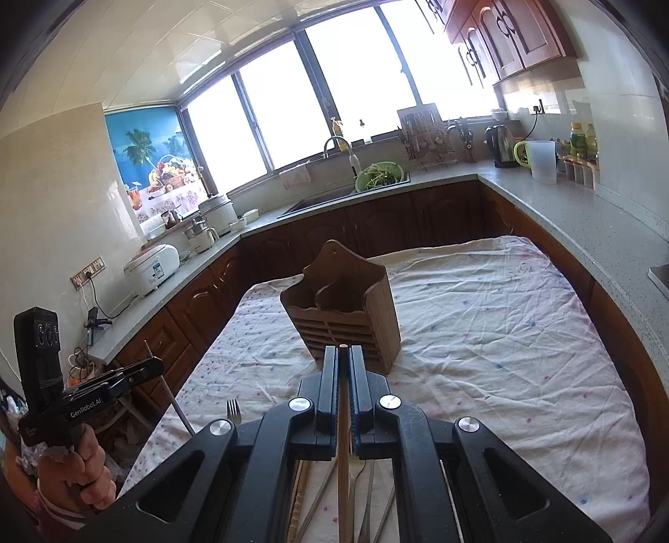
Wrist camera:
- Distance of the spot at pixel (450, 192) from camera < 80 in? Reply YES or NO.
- YES
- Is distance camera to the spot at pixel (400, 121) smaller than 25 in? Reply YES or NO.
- NO
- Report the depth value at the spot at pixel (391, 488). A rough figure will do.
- The picture puts the spot at pixel (391, 488) at a depth of 8 in.
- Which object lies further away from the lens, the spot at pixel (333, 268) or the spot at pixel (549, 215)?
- Between the spot at pixel (333, 268) and the spot at pixel (549, 215), the one lying at greater depth is the spot at pixel (549, 215).
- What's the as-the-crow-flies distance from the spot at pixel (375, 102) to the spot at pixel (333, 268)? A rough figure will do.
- The direct distance between the spot at pixel (375, 102) and the spot at pixel (333, 268) works out to 71 in.
